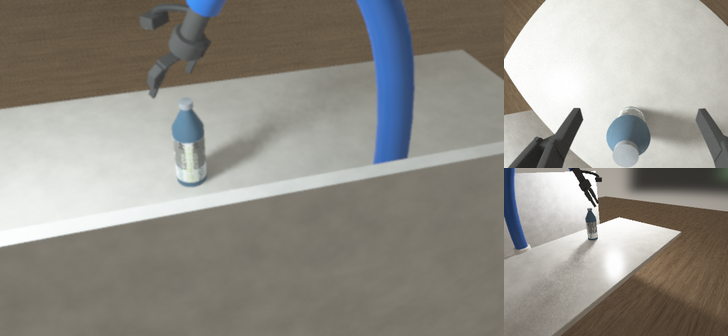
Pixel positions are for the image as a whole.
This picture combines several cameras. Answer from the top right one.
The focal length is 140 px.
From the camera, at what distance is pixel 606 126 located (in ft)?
1.16

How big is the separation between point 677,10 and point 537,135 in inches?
36.00

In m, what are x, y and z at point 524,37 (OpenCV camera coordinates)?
(-0.336, -0.172, 0.414)

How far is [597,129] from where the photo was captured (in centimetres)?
35.7

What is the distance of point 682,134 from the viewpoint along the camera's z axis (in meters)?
0.32

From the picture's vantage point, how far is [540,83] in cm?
39.0

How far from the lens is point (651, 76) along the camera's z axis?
345 millimetres

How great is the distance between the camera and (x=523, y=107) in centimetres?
113.3

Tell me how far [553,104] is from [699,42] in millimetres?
455

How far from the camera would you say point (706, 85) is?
0.32 m

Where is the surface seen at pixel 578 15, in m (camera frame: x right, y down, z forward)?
(-0.121, -0.211, 0.386)

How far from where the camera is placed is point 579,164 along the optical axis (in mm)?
753
